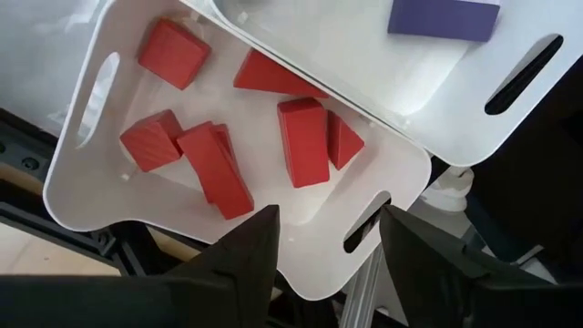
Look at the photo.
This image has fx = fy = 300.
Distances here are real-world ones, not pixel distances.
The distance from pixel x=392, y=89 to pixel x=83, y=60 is 0.23 metres.
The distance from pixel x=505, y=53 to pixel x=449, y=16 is 0.05 metres.
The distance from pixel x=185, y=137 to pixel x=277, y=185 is 0.09 metres.
